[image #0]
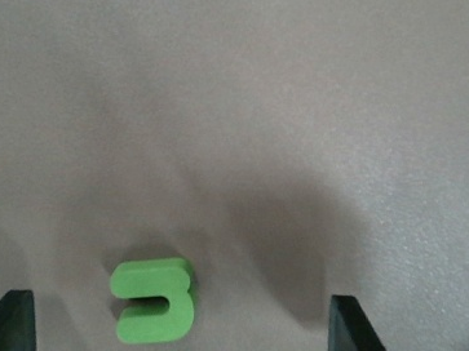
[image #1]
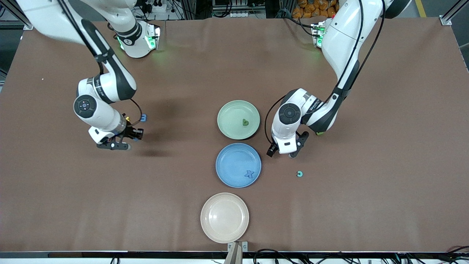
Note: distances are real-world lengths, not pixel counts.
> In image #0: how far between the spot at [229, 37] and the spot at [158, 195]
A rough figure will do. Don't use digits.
five centimetres
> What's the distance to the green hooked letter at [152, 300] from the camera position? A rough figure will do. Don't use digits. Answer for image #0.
sixteen centimetres
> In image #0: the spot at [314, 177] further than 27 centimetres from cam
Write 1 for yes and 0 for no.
0
